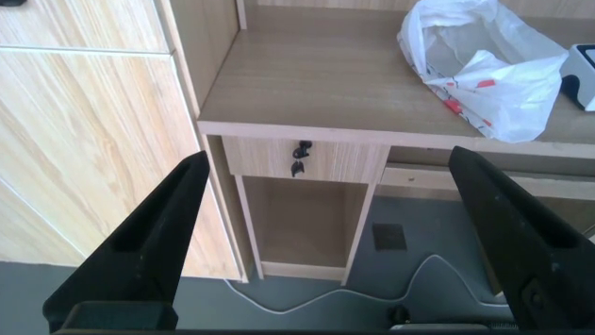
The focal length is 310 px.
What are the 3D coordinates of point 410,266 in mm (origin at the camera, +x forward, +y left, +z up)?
(1025, -381, -334)

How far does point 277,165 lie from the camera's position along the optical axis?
564 mm

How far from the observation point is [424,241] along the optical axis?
3.543 feet

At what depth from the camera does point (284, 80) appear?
56.3 centimetres

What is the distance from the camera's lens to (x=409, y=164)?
22.00 inches

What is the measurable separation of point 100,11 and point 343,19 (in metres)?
0.525

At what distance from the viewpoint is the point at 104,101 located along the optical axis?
473mm

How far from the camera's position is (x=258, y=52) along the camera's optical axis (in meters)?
0.629

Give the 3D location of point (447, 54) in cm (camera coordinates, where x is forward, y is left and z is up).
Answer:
(63.3, -31.0, 23.3)

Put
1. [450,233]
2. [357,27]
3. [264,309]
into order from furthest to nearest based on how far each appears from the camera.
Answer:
[450,233], [264,309], [357,27]

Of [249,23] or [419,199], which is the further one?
[419,199]

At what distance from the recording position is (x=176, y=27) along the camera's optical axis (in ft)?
1.308

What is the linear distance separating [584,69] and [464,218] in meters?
0.738

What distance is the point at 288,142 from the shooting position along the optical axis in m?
0.516

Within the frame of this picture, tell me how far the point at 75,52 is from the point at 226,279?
79.0 cm

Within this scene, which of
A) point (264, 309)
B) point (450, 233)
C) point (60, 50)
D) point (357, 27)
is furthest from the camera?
point (450, 233)

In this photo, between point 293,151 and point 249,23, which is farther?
point 249,23

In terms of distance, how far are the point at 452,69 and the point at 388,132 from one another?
24.8cm

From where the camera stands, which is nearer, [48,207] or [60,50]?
[60,50]

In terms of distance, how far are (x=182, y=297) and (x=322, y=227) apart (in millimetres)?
502

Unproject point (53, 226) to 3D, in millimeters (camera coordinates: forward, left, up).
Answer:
(797, 637, -155)

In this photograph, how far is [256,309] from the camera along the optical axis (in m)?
0.949

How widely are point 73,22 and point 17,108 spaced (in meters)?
0.224
